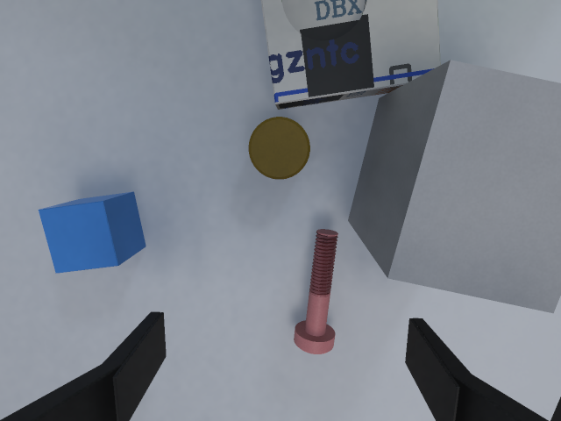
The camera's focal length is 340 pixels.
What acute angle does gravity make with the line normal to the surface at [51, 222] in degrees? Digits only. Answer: 0
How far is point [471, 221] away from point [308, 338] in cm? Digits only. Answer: 9.3
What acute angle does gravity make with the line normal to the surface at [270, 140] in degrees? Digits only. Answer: 0
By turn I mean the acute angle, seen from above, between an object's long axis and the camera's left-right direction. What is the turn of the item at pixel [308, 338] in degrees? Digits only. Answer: 85
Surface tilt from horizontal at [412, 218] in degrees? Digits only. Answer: 0
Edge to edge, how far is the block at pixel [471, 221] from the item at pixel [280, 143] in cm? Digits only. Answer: 2.5
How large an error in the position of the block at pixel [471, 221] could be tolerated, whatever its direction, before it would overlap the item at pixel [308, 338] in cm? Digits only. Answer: 0.7
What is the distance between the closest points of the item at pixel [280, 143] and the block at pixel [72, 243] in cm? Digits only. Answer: 6.0
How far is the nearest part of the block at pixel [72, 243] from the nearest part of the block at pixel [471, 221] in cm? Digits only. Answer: 9.8
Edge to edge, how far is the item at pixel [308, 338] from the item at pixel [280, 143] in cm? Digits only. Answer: 2.7
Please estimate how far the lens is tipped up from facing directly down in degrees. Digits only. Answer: 11
